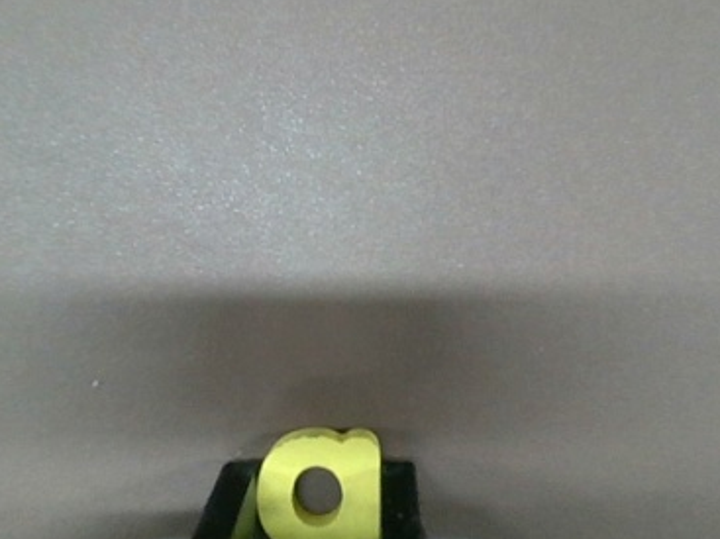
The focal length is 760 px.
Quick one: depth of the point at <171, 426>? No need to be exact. roughly 6 inches
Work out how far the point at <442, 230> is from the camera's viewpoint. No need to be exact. roughly 6 inches
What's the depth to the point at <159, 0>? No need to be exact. roughly 6 inches
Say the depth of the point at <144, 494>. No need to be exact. roughly 6 inches
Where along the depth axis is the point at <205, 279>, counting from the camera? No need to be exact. roughly 6 inches
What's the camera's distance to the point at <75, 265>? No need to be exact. roughly 6 inches
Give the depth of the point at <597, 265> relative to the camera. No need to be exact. roughly 7 inches
